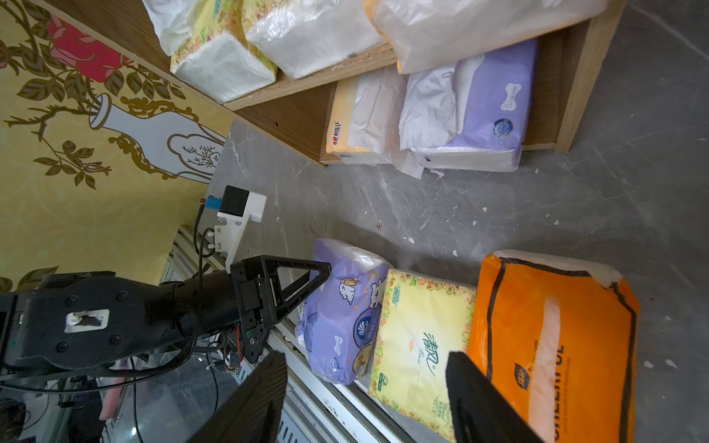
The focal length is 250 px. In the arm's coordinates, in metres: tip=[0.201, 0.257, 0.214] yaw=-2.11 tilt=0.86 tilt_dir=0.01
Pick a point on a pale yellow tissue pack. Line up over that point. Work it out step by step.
Pale yellow tissue pack: at (427, 305)
Going straight down, the gripper lands at: (452, 322)
Gap right in the picture ≈ -0.023 m
Gap up in the picture ≈ 0.013 m
Picture right, in the arm's axes = (cos(yaw), sin(yaw)) = (cos(-2.11), sin(-2.11)) = (-0.513, -0.858)
Picture up, in the arm's axes = (-sin(yaw), cos(yaw)) = (0.858, -0.513)
Move = gap right × picture right + gap up × picture up = -0.023 × (-0.513, -0.858) + 0.013 × (0.858, -0.513) = (0.023, 0.013) m
New position = tip + move = (0.201, 0.257) + (0.023, 0.013) = (0.224, 0.270) m
Distance to move = √(0.023² + 0.013²) = 0.026 m
Lined up before the move (within 0.02 m)? 0.026 ≥ 0.02, so no
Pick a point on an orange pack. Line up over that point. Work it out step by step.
Orange pack: at (557, 308)
Going straight down, the gripper lands at: (452, 322)
Gap right in the picture ≈ 0.075 m
Gap up in the picture ≈ 0.016 m
Picture right, in the arm's axes = (cos(yaw), sin(yaw)) = (cos(-2.11), sin(-2.11)) = (-0.513, -0.858)
Picture up, in the arm's axes = (-sin(yaw), cos(yaw)) = (0.858, -0.513)
Move = gap right × picture right + gap up × picture up = 0.075 × (-0.513, -0.858) + 0.016 × (0.858, -0.513) = (-0.025, -0.073) m
New position = tip + move = (0.201, 0.257) + (-0.025, -0.073) = (0.176, 0.184) m
Distance to move = √((-0.025)² + (-0.073)²) = 0.077 m
Lined up before the move (within 0.02 m)? 0.077 ≥ 0.02, so no
